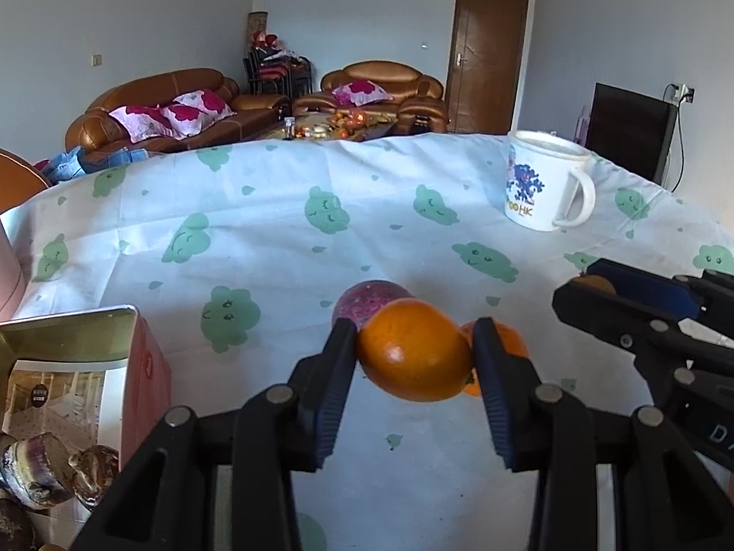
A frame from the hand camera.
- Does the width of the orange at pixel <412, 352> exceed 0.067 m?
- No.
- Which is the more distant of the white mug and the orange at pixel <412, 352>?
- The white mug.
